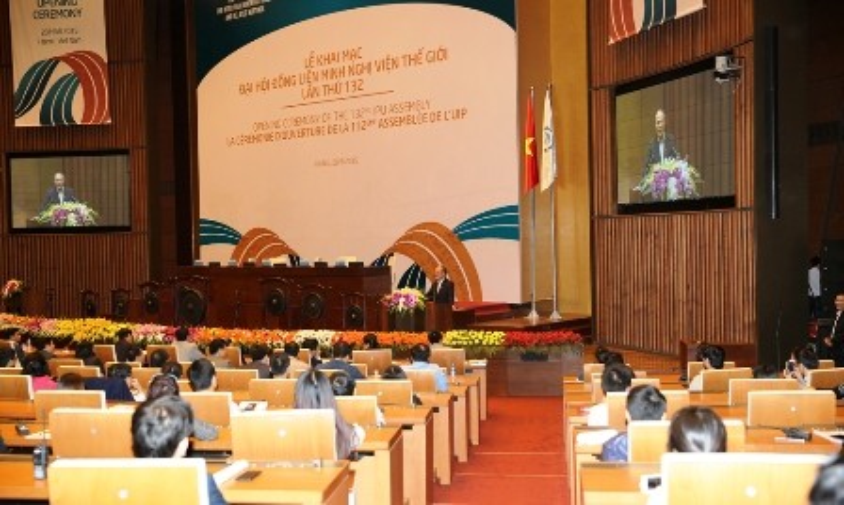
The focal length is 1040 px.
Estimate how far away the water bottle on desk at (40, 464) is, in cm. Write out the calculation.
Edge pixels: (41, 445), (40, 479)
Real span ≈ 13.3 cm
Span in the image = sqrt((41 - 40)^2 + (479 - 445)^2) = 34 px
Distance from the camera = focal length * real span / span in the image = 1040 * 13.3 / 34 = 406.8 cm
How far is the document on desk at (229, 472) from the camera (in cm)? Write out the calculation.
Edge pixels: (214, 481), (249, 462)
Real span ≈ 14.7 cm
Span in the image = sqrt((249 - 214)^2 + (481 - 462)^2) = 40 px
Distance from the camera = focal length * real span / span in the image = 1040 * 14.7 / 40 = 382.2 cm
